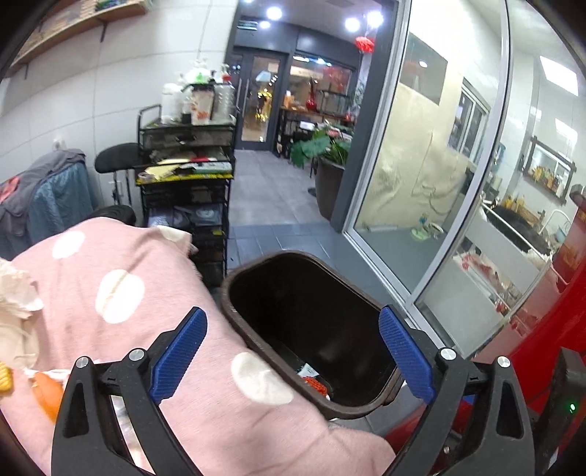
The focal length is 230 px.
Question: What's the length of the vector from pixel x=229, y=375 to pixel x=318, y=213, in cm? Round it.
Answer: 221 cm

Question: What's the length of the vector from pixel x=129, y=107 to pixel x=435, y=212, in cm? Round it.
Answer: 274 cm

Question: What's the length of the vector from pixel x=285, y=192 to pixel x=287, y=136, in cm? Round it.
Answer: 193 cm

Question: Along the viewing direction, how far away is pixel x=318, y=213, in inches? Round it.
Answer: 91 in

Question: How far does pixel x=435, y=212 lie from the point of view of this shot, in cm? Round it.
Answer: 208 cm

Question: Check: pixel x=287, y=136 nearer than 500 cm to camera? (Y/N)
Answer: Y

